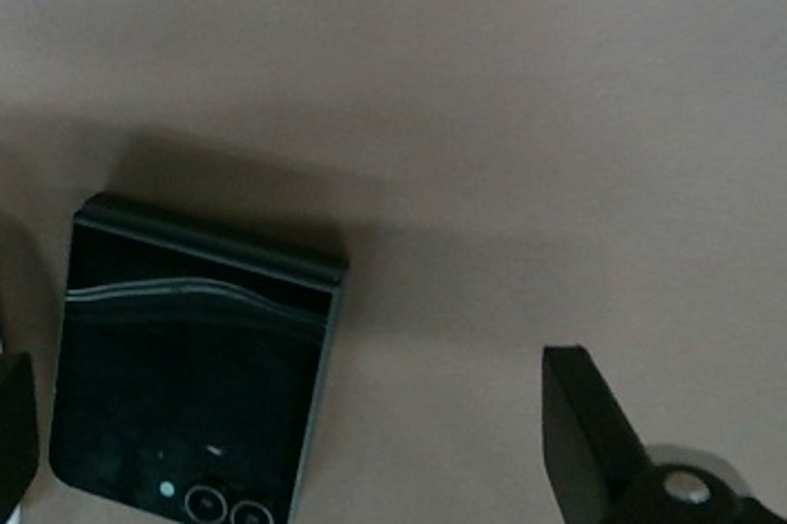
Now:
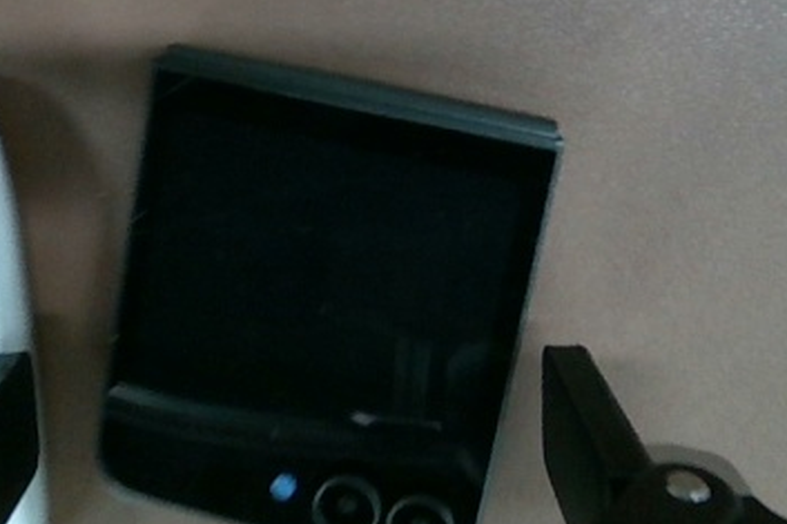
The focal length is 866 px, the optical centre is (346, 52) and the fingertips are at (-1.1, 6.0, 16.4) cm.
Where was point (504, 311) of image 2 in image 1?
[302, 390]
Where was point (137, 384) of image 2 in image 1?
[70, 421]
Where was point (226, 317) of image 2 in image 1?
[125, 382]
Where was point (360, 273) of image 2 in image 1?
[210, 360]
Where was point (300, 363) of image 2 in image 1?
[173, 413]
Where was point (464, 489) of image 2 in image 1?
[278, 499]
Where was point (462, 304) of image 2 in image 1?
[276, 383]
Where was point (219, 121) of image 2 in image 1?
[118, 258]
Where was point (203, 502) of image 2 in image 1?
[117, 496]
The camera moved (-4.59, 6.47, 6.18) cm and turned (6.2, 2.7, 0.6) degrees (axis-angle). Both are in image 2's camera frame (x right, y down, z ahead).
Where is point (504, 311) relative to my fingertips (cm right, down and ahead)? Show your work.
In image 1: (302, 390)
Lens distortion: small
With the camera's turn undone = (302, 390) rotated by (-6.2, -2.7, -0.6) degrees = (262, 505)
Shift in x = 262 - 504 = -242 px
Pixels from centre = 262 - 346 = -84 px
Depth = (focal length * move right - pixels from centre * move ahead) / shift = (866 * (-4.59) - (-84) * 6.18) / (-242) = (-3974.94 - (-519.12)) / (-242) = -3455.82 / (-242) = 14.3 cm
Right of the camera = (x - centre x) * depth / focal length = (504 - 346) * 14.3 / 866 = 2.6 cm
Down from the camera = (y - centre y) * depth / focal length = (311 - 52) * 14.3 / 866 = 4.3 cm
From the fingertips = (right, down, depth) - fingertips = (2.6, 4.3, 14.3) - (-1.1, 6.0, 16.4) = (3.7, -1.7, -2.1) cm
Is that point where the fingertips would close? no
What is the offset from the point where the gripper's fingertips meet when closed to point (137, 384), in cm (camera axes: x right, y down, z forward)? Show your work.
In image 1: (70, 421)
Lens distortion: small
With the camera's turn undone = (70, 421) rotated by (-6.2, -2.7, -0.6) degrees = (12, 548)
Shift in y = 548 - 384 = 164 px
Pixels from centre = 548 - 52 = 496 px
Depth = (focal length * move down - pixels from centre * move ahead) / shift = (866 * 6.47 - 496 * 6.18) / 164 = (5603.02 - 3065.28) / 164 = 2537.74 / 164 = 15.5 cm
Right of the camera = (x - centre x) * depth / focal length = (137 - 346) * 15.5 / 866 = -3.7 cm
Down from the camera = (y - centre y) * depth / focal length = (384 - 52) * 15.5 / 866 = 5.9 cm
From the fingertips = (right, down, depth) - fingertips = (-3.7, 5.9, 15.5) - (-1.1, 6.0, 16.4) = (-2.6, -0.1, -0.9) cm
Is that point where the fingertips would close? maybe
